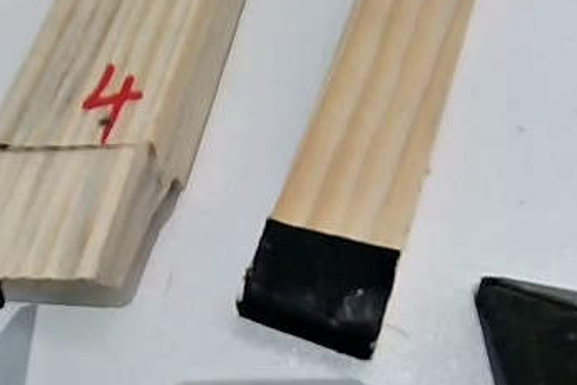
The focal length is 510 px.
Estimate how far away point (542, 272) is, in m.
0.103
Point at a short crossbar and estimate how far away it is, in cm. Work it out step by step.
Location: (388, 116)
Edge pixels: (332, 64), (448, 99)
Size in the image = √((448 − 332)² + (99 − 64)²) = 121 px
Physical size ≈ 2.6 cm
Depth = focal length × physical size / size in the image = 510 × 2.6 / 121 = 11.0 cm
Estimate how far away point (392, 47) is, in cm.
11.3
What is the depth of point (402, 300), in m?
0.105
